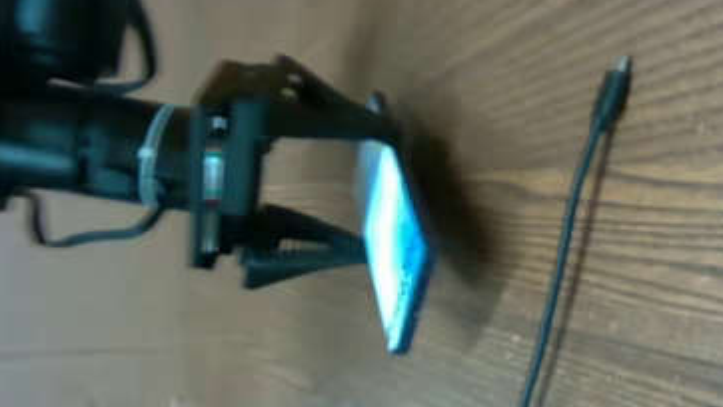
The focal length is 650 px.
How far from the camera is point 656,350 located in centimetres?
24.0

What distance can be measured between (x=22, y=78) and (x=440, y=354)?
261 millimetres

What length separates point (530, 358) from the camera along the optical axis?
30.5 cm

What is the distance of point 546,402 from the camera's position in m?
0.294

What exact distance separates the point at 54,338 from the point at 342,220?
557mm

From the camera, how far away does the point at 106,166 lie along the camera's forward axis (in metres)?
0.347

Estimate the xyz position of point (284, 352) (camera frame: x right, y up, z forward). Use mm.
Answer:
(-67, -135, 595)

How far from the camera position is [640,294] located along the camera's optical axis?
24.9 centimetres

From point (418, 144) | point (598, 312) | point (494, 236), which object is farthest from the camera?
point (418, 144)

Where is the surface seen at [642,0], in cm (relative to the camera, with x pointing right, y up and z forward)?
(11.6, 8.4, 25.7)

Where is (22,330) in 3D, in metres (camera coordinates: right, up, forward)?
(-0.417, -0.160, 0.866)

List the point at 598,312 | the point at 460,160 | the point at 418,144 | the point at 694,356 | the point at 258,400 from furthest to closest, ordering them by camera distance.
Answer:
1. the point at 258,400
2. the point at 418,144
3. the point at 460,160
4. the point at 598,312
5. the point at 694,356

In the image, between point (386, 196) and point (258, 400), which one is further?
point (258, 400)

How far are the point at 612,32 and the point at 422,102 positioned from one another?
0.153m

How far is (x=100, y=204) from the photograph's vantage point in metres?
0.918

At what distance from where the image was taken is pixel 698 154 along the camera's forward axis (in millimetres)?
229

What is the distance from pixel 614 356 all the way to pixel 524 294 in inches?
2.44

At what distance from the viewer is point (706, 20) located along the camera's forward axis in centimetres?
22.9

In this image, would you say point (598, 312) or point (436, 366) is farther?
point (436, 366)

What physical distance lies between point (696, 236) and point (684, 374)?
5.3 cm

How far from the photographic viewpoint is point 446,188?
1.241 ft

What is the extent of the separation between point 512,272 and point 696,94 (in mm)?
127

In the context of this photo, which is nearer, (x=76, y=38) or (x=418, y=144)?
(x=76, y=38)
